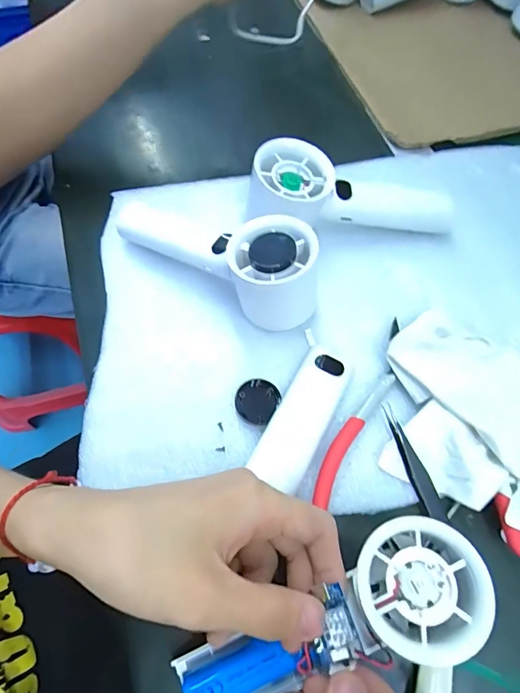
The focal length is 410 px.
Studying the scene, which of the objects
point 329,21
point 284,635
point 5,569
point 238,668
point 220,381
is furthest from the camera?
point 329,21

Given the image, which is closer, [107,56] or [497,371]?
[497,371]

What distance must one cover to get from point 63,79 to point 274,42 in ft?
0.679

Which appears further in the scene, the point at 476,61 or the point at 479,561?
the point at 476,61

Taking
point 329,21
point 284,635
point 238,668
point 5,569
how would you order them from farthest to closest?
point 329,21
point 5,569
point 238,668
point 284,635

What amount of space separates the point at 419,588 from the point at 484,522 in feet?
0.276

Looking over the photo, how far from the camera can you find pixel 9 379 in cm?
106.2

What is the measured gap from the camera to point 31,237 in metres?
0.548

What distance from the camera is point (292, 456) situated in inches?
9.67

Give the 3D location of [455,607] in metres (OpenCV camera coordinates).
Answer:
(0.088, 0.118, 0.183)

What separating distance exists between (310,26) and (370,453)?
1.408 ft

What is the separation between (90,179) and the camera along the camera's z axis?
38.4cm

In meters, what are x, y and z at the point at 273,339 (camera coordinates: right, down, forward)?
(0.009, -0.005, 0.285)

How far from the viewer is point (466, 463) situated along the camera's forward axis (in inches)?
9.37

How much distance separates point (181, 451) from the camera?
0.848 feet

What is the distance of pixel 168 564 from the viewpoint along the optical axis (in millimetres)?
167

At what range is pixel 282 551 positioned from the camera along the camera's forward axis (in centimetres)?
20.8

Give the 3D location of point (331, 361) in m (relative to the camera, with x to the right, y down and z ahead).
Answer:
(0.047, 0.010, 0.269)

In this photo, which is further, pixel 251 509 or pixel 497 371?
pixel 497 371

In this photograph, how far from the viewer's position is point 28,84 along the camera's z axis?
0.289 m

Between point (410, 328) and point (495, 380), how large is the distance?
6.0 centimetres

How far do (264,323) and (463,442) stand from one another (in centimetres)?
14.6

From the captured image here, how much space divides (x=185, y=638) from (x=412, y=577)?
12.7 centimetres
